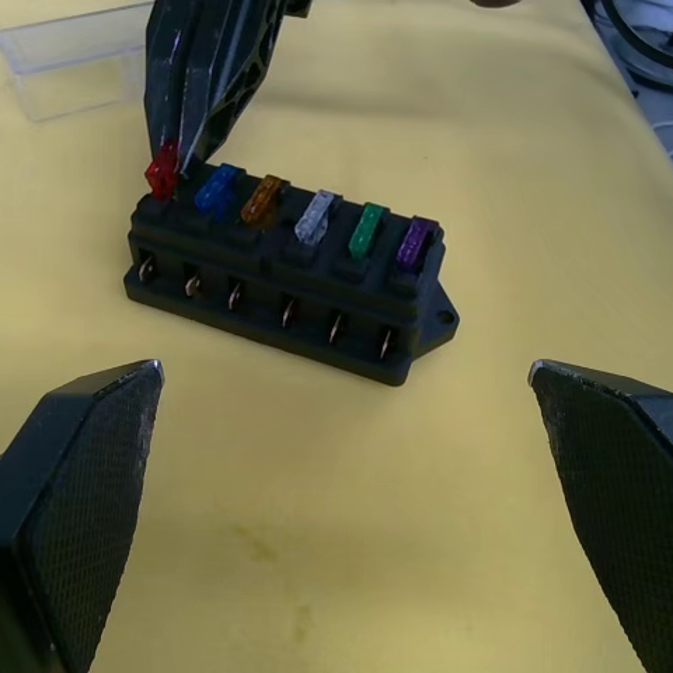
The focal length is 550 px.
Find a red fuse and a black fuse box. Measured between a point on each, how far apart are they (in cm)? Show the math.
Red fuse: pixel (160, 174), depth ≈ 16.3 cm
Black fuse box: pixel (362, 316), depth ≈ 16.0 cm
Difference across the image ≈ 7.3 cm
Depth difference = 16.3 - 16.0 = 0.3 cm
Distance = √(difference across the image² + depth difference²) = √(7.3² + 0.3²) = 7.3 cm
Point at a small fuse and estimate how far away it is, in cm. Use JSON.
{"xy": [310, 230], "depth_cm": 15.9}
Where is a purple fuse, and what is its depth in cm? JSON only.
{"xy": [410, 253], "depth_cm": 15.7}
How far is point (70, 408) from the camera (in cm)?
7.1
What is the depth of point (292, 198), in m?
0.171
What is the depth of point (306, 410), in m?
0.171
